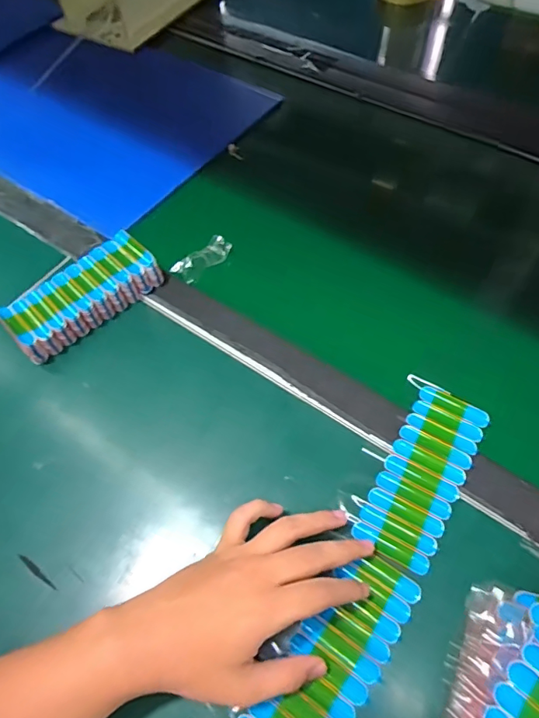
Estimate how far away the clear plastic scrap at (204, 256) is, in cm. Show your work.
Edges: (177, 277), (228, 242)
Real span ≈ 6.8 cm
Span in pixels = √((228 − 177)² + (277 − 242)²) = 62 px
Focal length ≈ 480 px
Depth = focal length × real span / span in pixels = 480 × 6.8 / 62 = 52.6 cm
